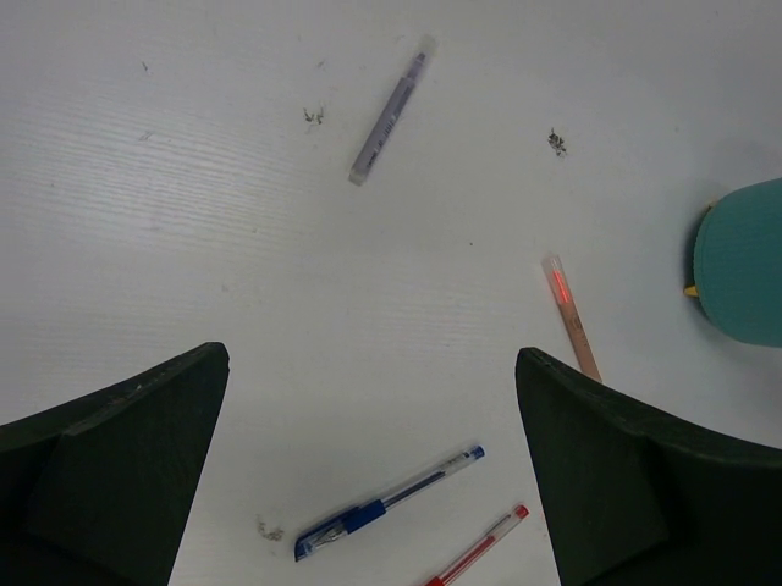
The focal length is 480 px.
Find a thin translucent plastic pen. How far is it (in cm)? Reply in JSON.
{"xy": [359, 515], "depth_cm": 31.7}
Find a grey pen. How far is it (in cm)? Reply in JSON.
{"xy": [368, 158], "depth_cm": 32.6}
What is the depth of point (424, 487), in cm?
33.8
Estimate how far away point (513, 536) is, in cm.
36.4
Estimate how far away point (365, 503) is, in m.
0.32
